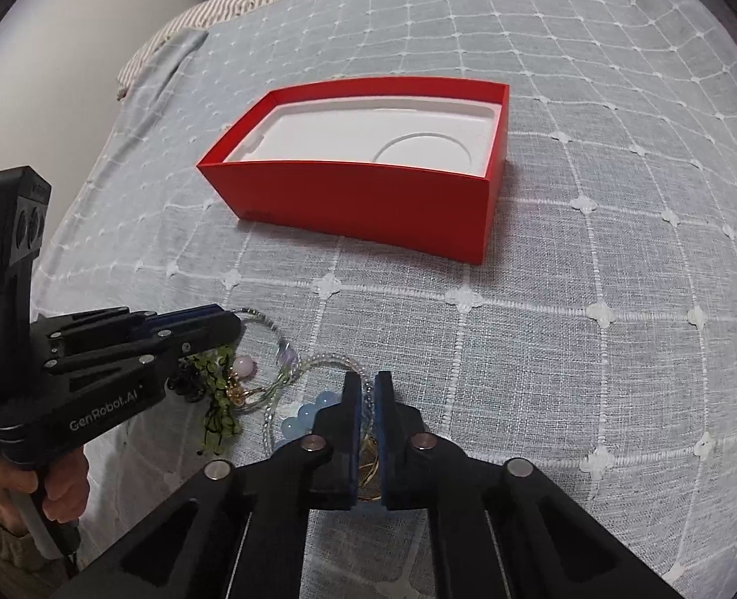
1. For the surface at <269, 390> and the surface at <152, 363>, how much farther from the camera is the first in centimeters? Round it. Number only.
5
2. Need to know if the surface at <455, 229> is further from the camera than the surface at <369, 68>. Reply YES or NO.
NO.
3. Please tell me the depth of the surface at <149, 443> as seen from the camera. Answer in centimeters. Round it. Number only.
15
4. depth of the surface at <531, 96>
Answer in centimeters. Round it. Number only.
21
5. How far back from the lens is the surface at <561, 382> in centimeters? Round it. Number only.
11
